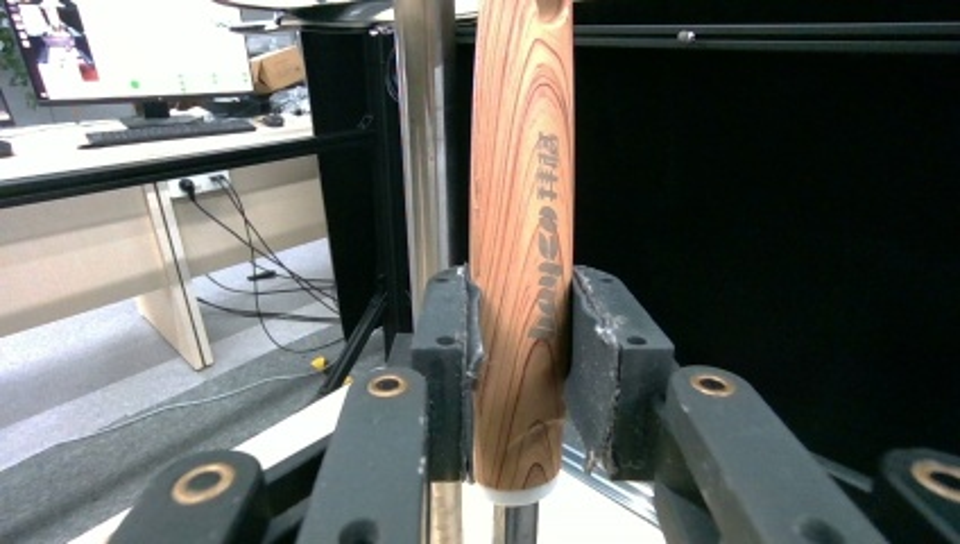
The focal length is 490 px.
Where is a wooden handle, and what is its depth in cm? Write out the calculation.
Pixel: (521, 153)
Edges: (472, 245), (571, 245)
Apparent size = 571 − 472 = 99 px
Physical size ≈ 2.1 cm
Depth = focal length × physical size / apparent size = 490 × 2.1 / 99 = 10.4 cm
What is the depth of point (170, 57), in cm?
162.4
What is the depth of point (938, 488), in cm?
5.5
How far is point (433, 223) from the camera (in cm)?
18.1
